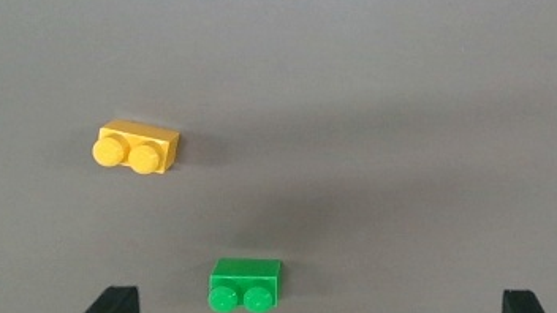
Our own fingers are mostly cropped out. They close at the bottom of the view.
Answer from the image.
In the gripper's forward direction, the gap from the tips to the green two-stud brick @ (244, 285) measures 391 millimeters.
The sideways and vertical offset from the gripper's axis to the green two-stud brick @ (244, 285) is 100 millimeters left and 171 millimeters down.
